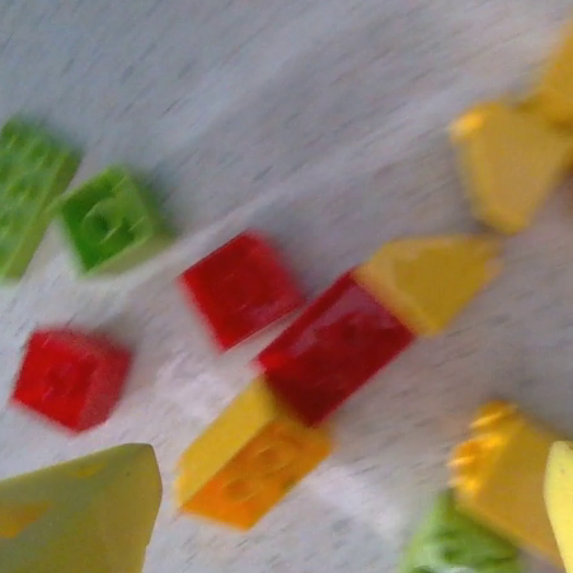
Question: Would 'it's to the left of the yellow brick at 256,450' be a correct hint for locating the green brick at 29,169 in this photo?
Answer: yes

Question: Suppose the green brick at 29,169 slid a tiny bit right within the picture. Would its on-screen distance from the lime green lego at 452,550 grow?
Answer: no

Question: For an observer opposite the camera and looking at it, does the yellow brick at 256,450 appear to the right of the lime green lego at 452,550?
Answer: yes

